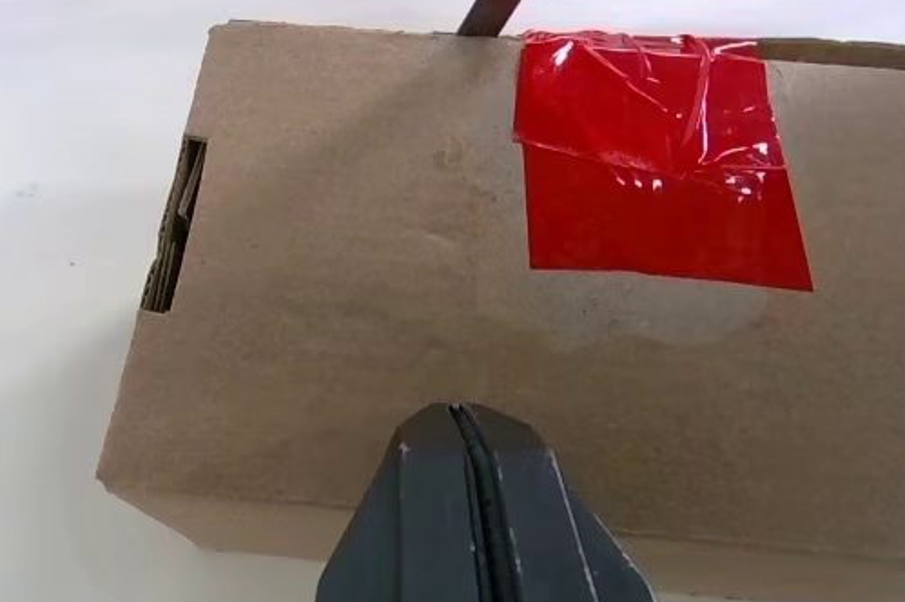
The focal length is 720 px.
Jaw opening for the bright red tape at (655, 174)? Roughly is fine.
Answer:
Approximately 4 centimetres.
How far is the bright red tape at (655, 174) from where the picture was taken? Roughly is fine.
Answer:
Maybe 11 centimetres.
